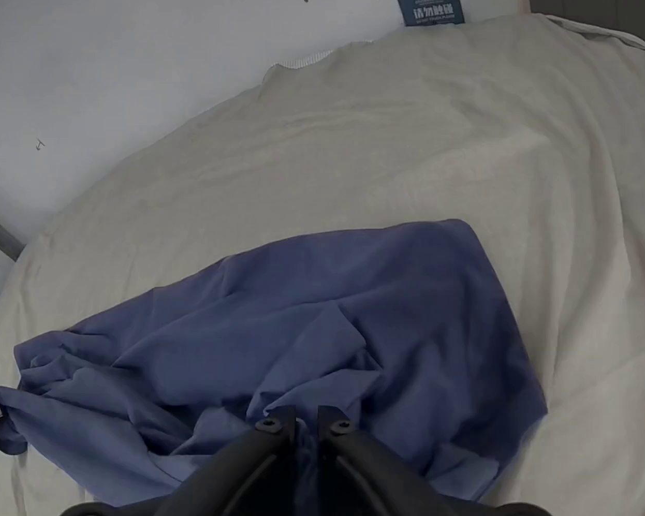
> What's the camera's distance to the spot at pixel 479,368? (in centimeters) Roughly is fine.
Maybe 13 centimeters.
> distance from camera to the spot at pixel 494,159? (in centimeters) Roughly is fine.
Maybe 22 centimeters.
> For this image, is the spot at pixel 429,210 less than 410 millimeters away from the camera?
yes
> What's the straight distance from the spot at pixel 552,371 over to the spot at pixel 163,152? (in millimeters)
Best guess: 700 millimeters.
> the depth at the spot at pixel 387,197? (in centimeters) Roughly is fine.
About 24 centimeters.
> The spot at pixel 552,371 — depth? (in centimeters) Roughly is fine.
That's 12 centimeters.
